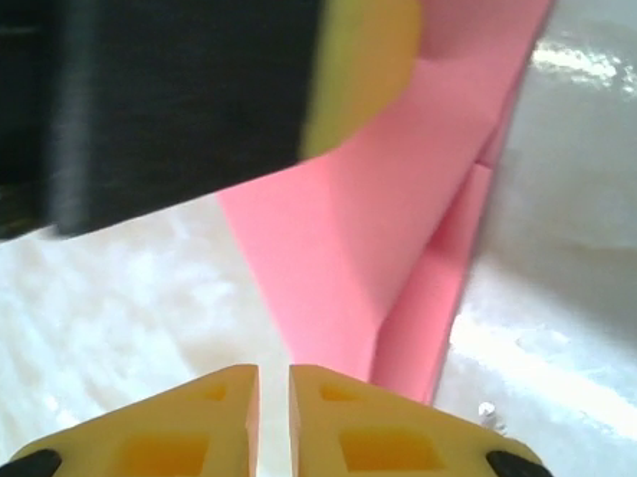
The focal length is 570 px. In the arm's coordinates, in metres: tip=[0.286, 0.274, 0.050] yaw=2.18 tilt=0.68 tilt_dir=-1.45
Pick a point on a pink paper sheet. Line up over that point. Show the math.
Pink paper sheet: at (355, 236)
Spot straight below the gripper: (385, 309)
Gap right in the image ≈ -0.007 m
Gap up in the image ≈ 0.016 m
Image right, in the arm's axes = (cos(yaw), sin(yaw)) = (cos(2.18), sin(2.18)) = (-0.572, 0.820)
Image up, in the arm's axes = (-sin(yaw), cos(yaw)) = (-0.820, -0.572)
Move = gap right · image right + gap up · image up = -0.007 · (-0.572, 0.820) + 0.016 · (-0.820, -0.572) = (-0.009, -0.015) m
Goal = tip + move = (0.286, 0.274) + (-0.009, -0.015) = (0.277, 0.259) m
Distance to move = √((-0.009)² + (-0.015)²) = 0.017 m
Lined up to begin with (within 0.02 m)? 0.017 < 0.02, so yes
